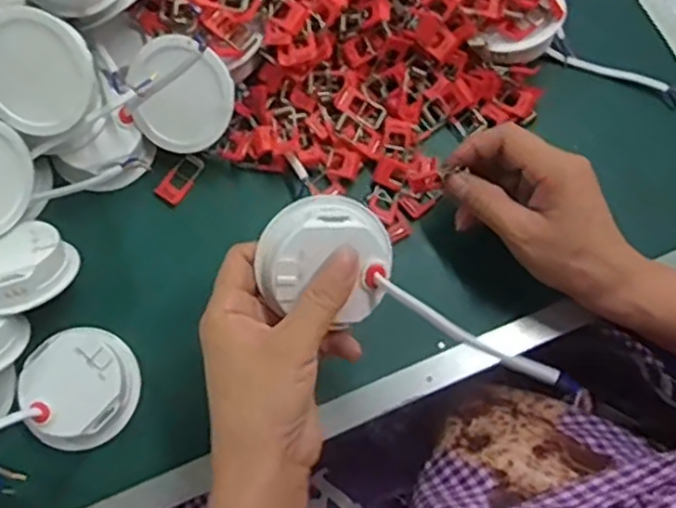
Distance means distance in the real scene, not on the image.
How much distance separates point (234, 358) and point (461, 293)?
0.180 metres

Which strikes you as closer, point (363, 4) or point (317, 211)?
point (317, 211)

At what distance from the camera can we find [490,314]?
458 millimetres

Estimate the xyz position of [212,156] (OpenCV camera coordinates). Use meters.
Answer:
(-0.086, -0.067, 0.474)

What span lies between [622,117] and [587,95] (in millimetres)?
29

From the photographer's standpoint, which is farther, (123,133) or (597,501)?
(123,133)

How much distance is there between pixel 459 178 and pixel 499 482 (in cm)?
18.2

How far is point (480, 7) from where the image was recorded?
47.0 centimetres

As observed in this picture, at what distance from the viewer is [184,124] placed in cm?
45.1

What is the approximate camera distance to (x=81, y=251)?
445 millimetres

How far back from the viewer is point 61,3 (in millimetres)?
408

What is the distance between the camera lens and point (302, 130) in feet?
1.533

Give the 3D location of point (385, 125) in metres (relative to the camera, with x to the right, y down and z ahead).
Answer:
(0.032, -0.086, 0.471)

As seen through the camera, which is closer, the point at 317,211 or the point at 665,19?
the point at 317,211

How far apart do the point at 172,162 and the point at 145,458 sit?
193mm

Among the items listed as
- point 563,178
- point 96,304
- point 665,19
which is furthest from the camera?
point 665,19

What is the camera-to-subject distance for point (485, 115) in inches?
19.08

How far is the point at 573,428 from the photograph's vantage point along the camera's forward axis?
1.474 feet

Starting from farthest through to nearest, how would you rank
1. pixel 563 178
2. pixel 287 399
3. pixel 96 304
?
pixel 96 304 → pixel 563 178 → pixel 287 399

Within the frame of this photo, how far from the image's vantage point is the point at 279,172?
1.555 ft

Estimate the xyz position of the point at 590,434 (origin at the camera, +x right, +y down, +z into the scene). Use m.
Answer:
(0.158, 0.113, 0.445)

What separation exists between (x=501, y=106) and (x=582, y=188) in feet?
0.352

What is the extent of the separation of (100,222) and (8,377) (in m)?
0.111
